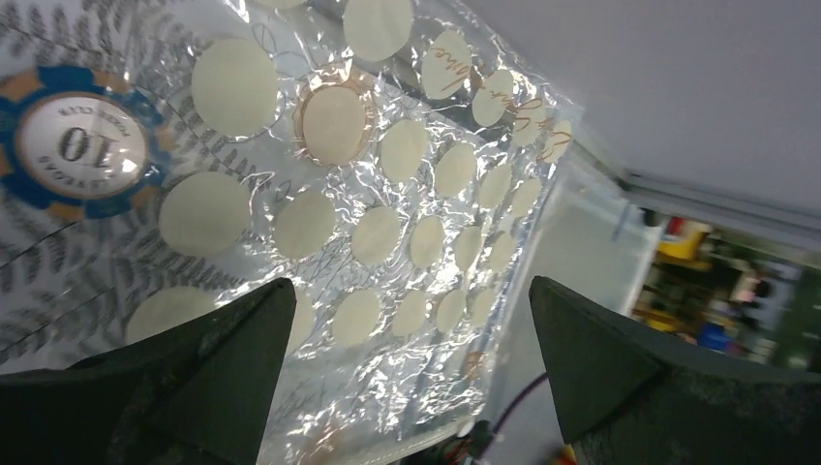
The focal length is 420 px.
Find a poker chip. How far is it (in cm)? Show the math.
Location: (86, 144)
Edges: (86, 68), (86, 216)
Size in pixels = 216 − 68 = 148 px
Real size ≈ 4.0 cm
Distance = focal length × real size ÷ size in pixels = 420 × 4.0 ÷ 148 = 11.4 cm
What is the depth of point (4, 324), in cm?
11.3
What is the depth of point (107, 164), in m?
0.117
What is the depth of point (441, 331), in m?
0.278
